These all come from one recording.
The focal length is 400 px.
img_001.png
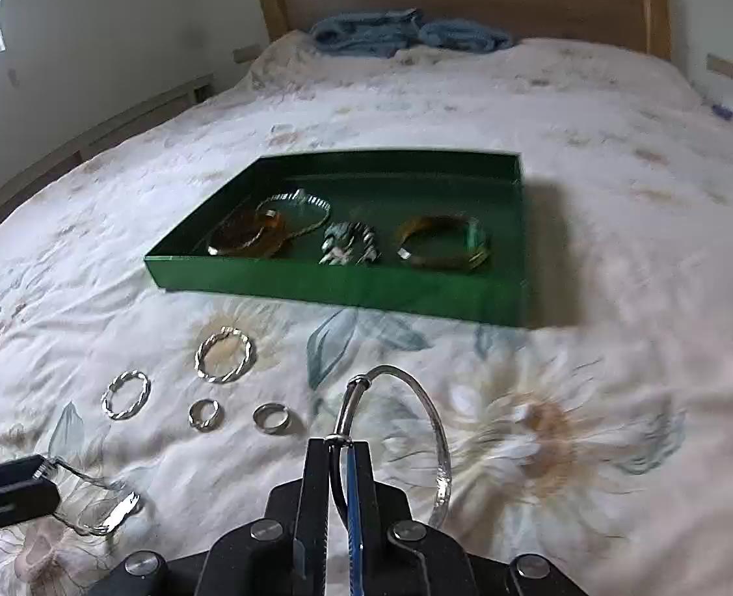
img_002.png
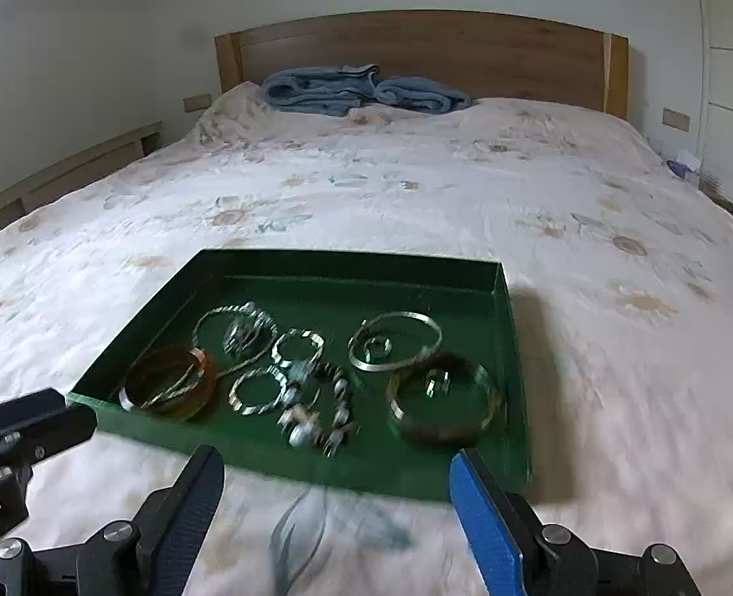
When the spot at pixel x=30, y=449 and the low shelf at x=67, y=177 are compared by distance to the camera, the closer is the spot at pixel x=30, y=449.
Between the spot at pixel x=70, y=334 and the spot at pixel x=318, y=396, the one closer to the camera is the spot at pixel x=318, y=396.
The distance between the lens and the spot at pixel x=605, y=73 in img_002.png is one hundred thirty-two centimetres.
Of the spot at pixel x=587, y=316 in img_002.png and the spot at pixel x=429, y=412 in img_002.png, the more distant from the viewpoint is the spot at pixel x=587, y=316 in img_002.png.
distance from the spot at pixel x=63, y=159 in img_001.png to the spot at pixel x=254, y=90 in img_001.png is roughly eighty-two centimetres
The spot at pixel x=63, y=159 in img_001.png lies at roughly one hundred twenty-one centimetres from the camera.
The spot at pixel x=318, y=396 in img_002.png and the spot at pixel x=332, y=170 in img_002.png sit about sixty-one centimetres from each other.
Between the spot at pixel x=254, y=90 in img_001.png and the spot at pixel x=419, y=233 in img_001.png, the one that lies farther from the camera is the spot at pixel x=254, y=90 in img_001.png.
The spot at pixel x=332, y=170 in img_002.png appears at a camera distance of seventy-eight centimetres.
